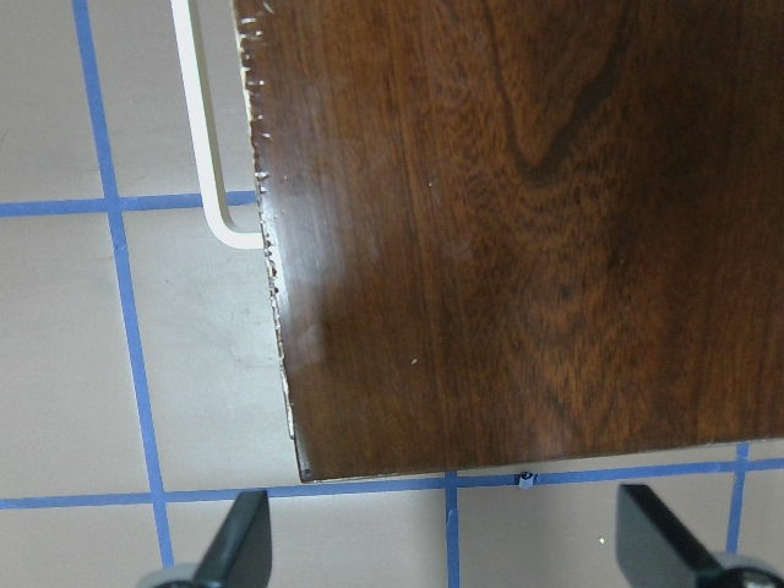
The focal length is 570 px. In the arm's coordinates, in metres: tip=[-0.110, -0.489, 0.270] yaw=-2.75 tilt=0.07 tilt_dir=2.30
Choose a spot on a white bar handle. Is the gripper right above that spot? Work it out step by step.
White bar handle: at (199, 123)
Where the gripper would land: (423, 407)
Offset right in the image ~ -0.097 m
Offset up in the image ~ 0.119 m
Image right, in the arm's axes = (cos(yaw), sin(yaw)) = (cos(-2.75), sin(-2.75)) = (-0.924, -0.382)
Image up, in the arm's axes = (-sin(yaw), cos(yaw)) = (0.382, -0.924)
Move = offset right * image right + offset up * image up = -0.097 * (-0.924, -0.382) + 0.119 * (0.382, -0.924) = (0.135, -0.073) m
New position = tip + move = (-0.110, -0.489) + (0.135, -0.073) = (0.025, -0.562) m
Distance to move = sqrt(0.135**2 + (-0.073)**2) = 0.153 m
Lined up (within 0.02 m)? 0.153 >= 0.02, so no
